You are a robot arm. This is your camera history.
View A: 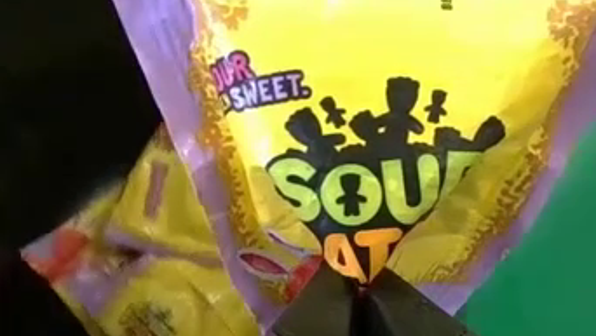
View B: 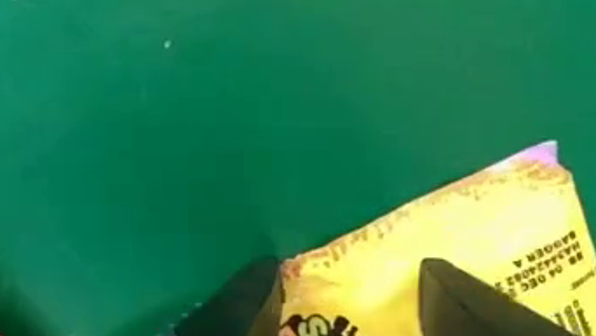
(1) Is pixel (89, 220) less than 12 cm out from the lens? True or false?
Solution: True.
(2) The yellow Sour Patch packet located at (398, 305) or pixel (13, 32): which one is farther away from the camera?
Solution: The yellow Sour Patch packet located at (398, 305) is further.
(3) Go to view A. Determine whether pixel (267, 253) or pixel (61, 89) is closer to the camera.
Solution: Should be pixel (267, 253).
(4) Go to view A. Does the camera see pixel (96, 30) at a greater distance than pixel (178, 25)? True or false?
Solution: True.
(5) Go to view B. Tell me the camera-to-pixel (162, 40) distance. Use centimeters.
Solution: Looks like 8.8 cm.
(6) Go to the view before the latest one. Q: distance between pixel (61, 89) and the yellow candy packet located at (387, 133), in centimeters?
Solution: Roughly 17.3 cm in a straight line.
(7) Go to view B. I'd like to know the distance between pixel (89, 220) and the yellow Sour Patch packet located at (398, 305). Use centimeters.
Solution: approx 5.9 cm
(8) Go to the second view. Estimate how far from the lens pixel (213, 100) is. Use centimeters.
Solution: The camera is 9.2 cm from pixel (213, 100).
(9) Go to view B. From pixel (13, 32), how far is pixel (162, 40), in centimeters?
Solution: 2.1 cm
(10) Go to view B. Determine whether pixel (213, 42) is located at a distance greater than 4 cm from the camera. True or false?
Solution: True.
